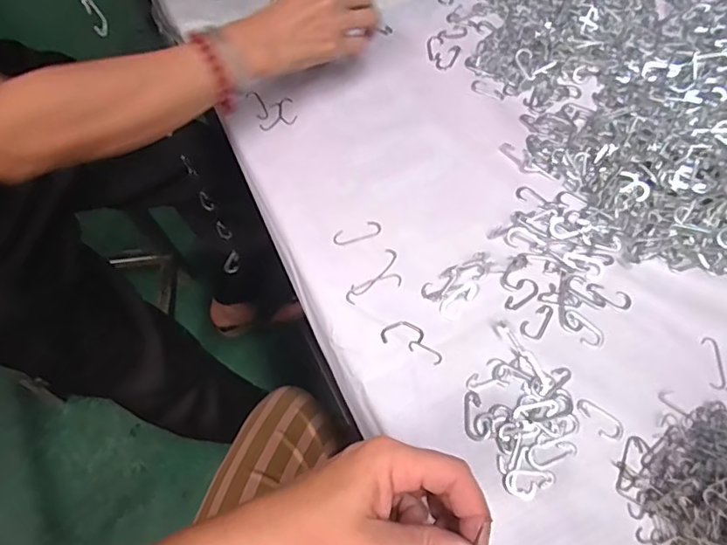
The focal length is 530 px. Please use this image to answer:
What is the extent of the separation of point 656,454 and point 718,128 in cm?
30.2

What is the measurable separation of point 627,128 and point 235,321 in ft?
2.880

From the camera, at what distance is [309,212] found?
0.498 meters

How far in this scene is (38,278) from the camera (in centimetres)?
62.5

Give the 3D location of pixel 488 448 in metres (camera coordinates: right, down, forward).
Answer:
(0.093, 0.131, 0.395)

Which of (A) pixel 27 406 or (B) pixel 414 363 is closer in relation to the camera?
(B) pixel 414 363

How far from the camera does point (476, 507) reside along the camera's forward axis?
0.855ft

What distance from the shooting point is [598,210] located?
482 mm

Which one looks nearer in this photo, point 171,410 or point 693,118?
point 693,118

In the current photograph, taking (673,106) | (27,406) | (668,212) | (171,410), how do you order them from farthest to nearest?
(27,406) → (171,410) → (673,106) → (668,212)

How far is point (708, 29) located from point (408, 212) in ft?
1.332

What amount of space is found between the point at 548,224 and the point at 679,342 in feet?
0.469

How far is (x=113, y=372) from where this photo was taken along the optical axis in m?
0.729

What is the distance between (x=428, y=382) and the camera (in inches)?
16.51

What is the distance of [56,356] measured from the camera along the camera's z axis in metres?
0.677

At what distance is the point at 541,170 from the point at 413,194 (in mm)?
125

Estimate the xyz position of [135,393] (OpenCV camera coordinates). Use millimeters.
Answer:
(-329, 175, 766)

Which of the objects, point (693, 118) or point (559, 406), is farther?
point (693, 118)

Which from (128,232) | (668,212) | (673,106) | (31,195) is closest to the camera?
(668,212)

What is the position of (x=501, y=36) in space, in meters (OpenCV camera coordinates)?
(0.154, -0.264, 0.591)

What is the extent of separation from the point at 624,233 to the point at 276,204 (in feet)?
1.039

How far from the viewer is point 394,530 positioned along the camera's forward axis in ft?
0.833

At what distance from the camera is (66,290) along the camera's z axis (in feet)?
2.136
